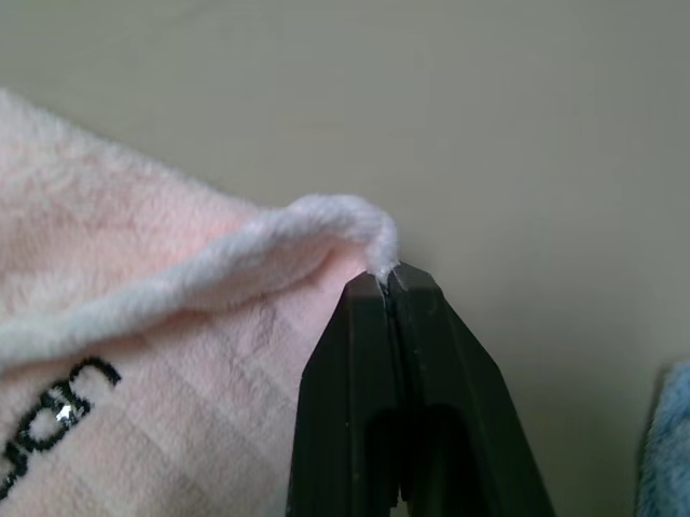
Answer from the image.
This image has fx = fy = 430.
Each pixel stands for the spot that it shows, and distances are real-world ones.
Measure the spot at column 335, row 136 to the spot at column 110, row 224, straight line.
~6.9 centimeters
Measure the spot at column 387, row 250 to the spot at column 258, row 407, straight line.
~4.4 centimeters
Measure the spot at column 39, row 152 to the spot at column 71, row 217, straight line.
~1.7 centimeters
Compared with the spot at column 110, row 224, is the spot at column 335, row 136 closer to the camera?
No
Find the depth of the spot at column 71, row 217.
~9.5 centimeters
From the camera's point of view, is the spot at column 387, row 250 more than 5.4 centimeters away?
Yes
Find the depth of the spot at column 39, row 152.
~9.6 centimeters
